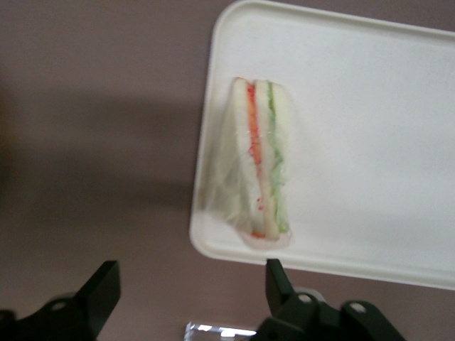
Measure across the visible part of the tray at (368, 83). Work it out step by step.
True span ≈ 27.9 cm
Opposite edges: (320, 271), (351, 16)
Apparent span = sqrt((351 - 320)^2 + (271 - 16)^2) = 257 px
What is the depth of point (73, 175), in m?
0.309
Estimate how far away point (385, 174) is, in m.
0.302
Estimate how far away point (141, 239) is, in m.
0.335
